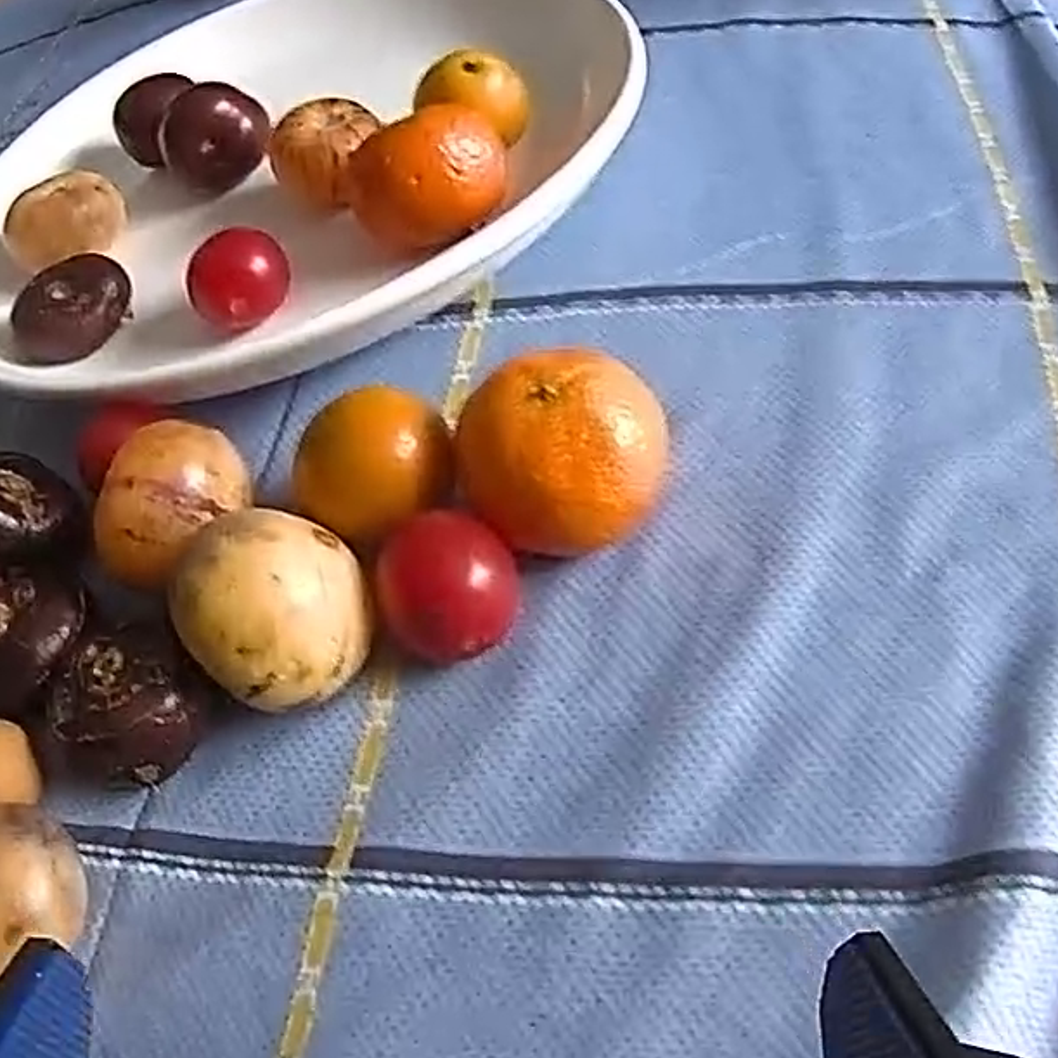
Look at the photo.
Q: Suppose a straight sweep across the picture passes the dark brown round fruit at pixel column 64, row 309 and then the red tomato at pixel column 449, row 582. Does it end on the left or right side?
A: right
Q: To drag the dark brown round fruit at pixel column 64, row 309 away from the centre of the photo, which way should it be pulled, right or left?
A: left
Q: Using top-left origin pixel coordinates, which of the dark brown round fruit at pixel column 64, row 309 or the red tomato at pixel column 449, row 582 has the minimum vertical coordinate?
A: the dark brown round fruit
